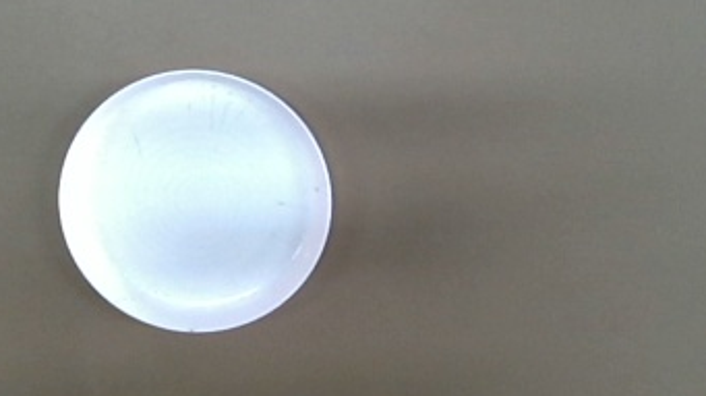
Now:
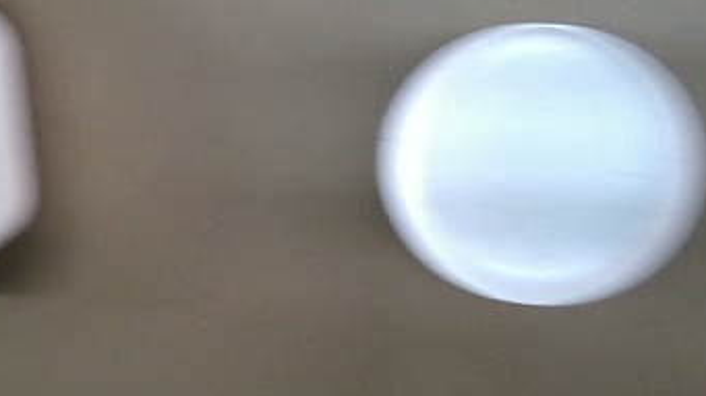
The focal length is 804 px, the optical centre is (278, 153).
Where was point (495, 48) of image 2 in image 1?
[156, 92]
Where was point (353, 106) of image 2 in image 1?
[22, 152]
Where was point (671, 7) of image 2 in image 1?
[306, 54]
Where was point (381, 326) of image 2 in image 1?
[64, 371]
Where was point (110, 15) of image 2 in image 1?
out of view
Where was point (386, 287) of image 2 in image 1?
[66, 330]
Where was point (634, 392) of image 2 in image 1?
out of view
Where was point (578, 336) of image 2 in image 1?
[250, 358]
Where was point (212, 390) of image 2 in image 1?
out of view
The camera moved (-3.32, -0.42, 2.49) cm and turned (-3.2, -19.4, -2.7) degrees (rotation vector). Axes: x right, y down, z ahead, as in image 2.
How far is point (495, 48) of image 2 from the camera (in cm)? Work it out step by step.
Same point in image 1: (156, 92)
Lens distortion: small
With the camera's turn undone = (156, 92) rotated by (3.2, 19.4, 2.7) degrees = (435, 46)
Parallax in x = 435 - 495 = -60 px
Pixels from centre = 435 - 278 = 157 px
Depth = (focal length * move right - pixels from centre * move ahead) / parallax = (804 * (-3.32) - 157 * 2.49) / (-60) = (-2669.28 - 390.93) / (-60) = -3060.21 / (-60) = 51.0 cm
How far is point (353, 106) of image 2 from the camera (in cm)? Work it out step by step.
Same point in image 1: (22, 152)
Lens distortion: small
With the camera's turn undone = (22, 152) rotated by (3.2, 19.4, 2.7) degrees = (304, 102)
Parallax in x = 304 - 353 = -49 px
Pixels from centre = 304 - 278 = 26 px
Depth = (focal length * move right - pixels from centre * move ahead) / parallax = (804 * (-3.32) - 26 * 2.49) / (-49) = (-2669.28 - 64.74) / (-49) = -2734.02 / (-49) = 55.8 cm
